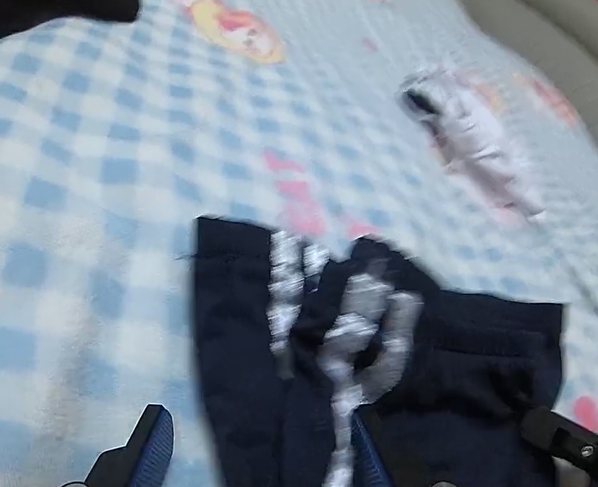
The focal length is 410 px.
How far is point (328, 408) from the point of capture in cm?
12.1

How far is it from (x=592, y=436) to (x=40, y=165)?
0.27m

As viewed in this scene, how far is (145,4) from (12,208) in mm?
238

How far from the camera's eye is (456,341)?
6.14 inches

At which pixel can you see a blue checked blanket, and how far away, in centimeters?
(68, 201), 12.9 centimeters

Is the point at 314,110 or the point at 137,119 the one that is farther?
the point at 314,110

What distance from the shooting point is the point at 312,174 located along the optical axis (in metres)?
0.23

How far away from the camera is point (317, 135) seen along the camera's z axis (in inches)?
10.22

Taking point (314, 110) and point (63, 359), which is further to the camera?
point (314, 110)

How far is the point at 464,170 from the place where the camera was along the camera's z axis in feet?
1.26

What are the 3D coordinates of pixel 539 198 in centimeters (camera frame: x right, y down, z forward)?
(29.8, -6.6, 44.3)

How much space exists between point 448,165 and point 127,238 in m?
0.33

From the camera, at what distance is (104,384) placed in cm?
10.3

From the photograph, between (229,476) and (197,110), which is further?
(197,110)

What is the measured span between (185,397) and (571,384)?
27.2 cm

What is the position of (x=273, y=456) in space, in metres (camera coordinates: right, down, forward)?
(-0.007, 0.062, 0.107)

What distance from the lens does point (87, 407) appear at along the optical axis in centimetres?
9.5

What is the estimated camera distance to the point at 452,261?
0.828 feet
